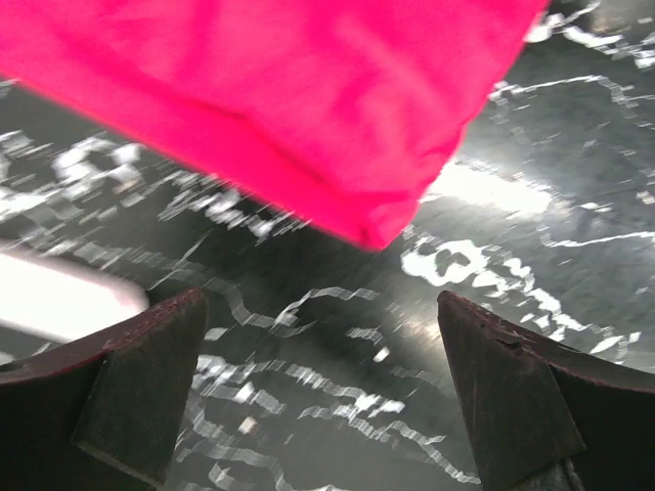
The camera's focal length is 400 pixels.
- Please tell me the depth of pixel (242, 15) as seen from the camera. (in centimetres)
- Depth: 19.0cm.
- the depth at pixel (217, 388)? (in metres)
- The camera is 0.234m from pixel (217, 388).
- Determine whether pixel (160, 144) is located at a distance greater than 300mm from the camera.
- nope
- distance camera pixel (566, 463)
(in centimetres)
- I'd estimate 7.3cm.
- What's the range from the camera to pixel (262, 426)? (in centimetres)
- About 23.7cm from the camera.
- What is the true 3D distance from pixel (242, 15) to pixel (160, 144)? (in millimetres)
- Close to 77mm.
